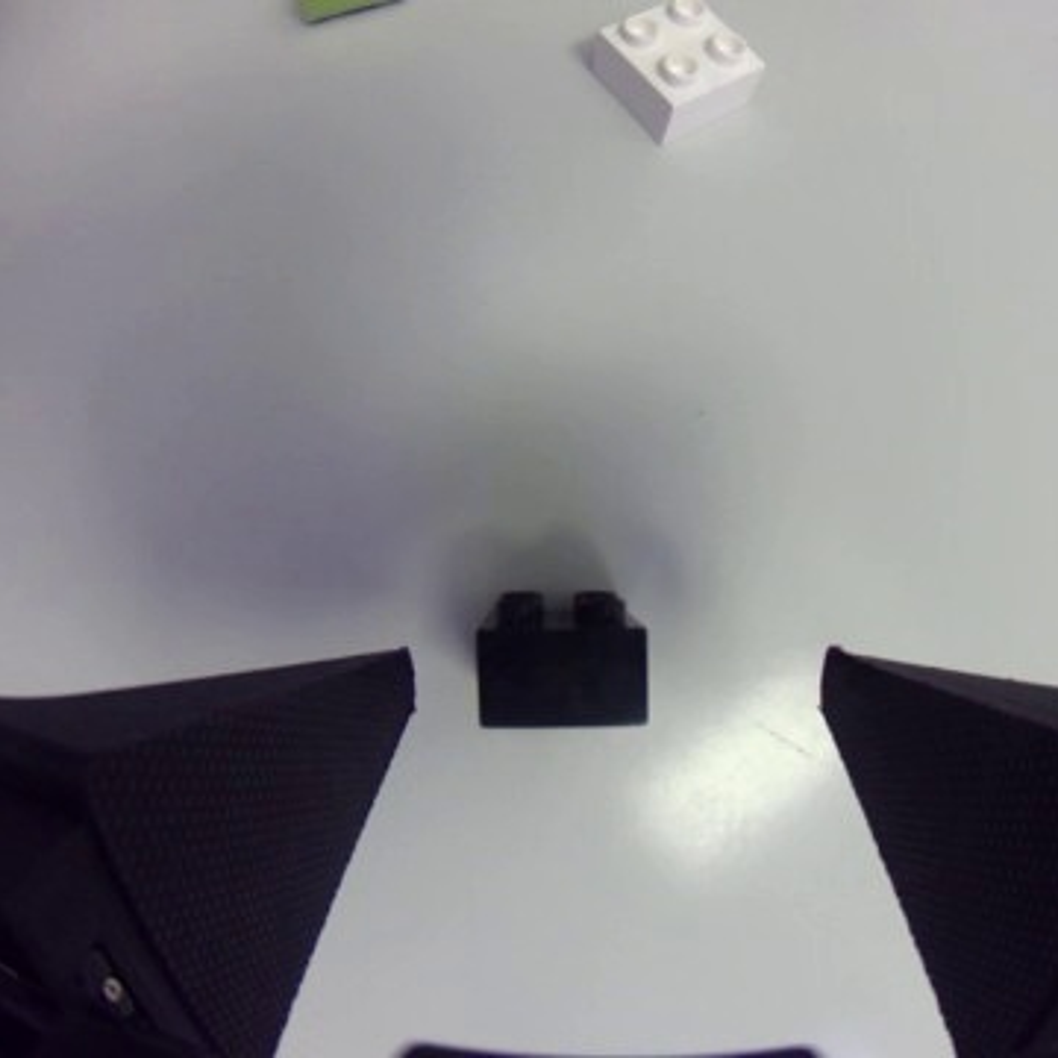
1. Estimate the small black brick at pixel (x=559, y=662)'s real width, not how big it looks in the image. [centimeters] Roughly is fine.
3 cm
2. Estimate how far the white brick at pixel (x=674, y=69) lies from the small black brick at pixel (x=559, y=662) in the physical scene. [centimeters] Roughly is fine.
14 cm
